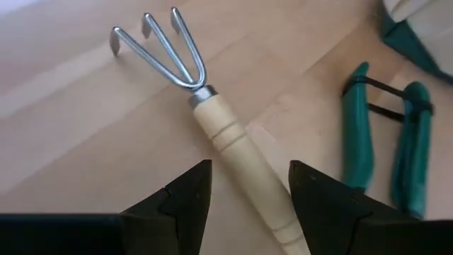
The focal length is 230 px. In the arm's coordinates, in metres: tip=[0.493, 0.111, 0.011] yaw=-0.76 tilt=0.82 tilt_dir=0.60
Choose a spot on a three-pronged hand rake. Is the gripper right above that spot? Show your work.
Three-pronged hand rake: at (213, 114)
Where the gripper would land: (249, 169)
Error right in the picture ≈ -0.020 m
Error up in the picture ≈ 0.024 m
Picture right, in the arm's axes = (cos(yaw), sin(yaw)) = (cos(-0.76), sin(-0.76)) = (0.725, -0.689)
Picture up, in the arm's axes = (-sin(yaw), cos(yaw)) = (0.689, 0.725)
Move = error right · picture right + error up · picture up = -0.020 · (0.725, -0.689) + 0.024 · (0.689, 0.725) = (0.002, 0.031) m
New position = tip + move = (0.493, 0.111) + (0.002, 0.031) = (0.495, 0.142) m
Length of the move = √(0.002² + 0.031²) = 0.031 m
Lined up (within 0.02 m)? 0.031 ≥ 0.02, so no
